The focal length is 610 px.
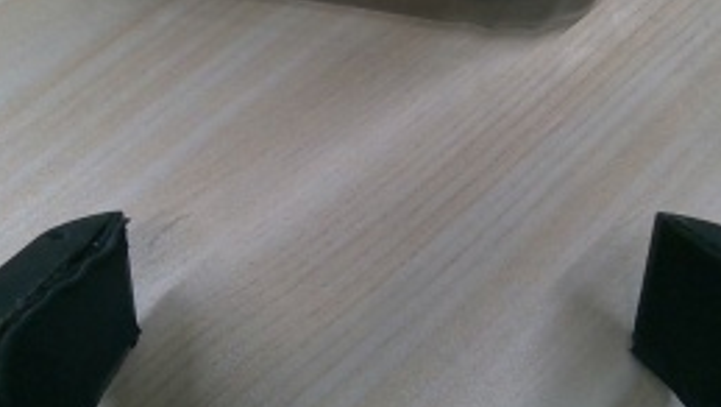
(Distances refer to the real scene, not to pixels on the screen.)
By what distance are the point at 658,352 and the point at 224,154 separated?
8.3 cm

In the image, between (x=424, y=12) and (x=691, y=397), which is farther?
(x=424, y=12)

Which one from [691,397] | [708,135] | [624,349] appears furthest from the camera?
[708,135]

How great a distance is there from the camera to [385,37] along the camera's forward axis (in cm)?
13.4

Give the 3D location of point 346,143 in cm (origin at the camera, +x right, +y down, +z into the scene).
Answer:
(-0.3, -1.2, 12.1)

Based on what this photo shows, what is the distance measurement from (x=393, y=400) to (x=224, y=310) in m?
0.032

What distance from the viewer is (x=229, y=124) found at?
0.122m

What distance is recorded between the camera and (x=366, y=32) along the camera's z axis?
13.5cm

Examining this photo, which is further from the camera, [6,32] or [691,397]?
[6,32]

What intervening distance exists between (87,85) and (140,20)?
0.066 ft

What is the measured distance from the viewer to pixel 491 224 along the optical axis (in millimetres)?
113

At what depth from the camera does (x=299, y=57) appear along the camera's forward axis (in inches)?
5.14

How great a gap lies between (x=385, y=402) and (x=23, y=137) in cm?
8.7

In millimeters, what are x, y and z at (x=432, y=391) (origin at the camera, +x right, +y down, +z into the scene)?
(12, 31, 99)

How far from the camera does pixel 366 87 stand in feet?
0.418

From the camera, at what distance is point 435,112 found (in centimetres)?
12.5

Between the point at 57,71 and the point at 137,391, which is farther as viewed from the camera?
the point at 57,71

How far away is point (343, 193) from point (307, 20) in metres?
0.045

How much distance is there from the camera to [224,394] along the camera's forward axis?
0.097 meters

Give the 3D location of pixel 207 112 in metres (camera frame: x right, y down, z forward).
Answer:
(-0.031, -0.019, 0.123)

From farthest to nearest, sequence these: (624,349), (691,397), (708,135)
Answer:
(708,135) → (624,349) → (691,397)

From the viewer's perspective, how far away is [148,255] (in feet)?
0.353

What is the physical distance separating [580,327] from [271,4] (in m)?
0.094
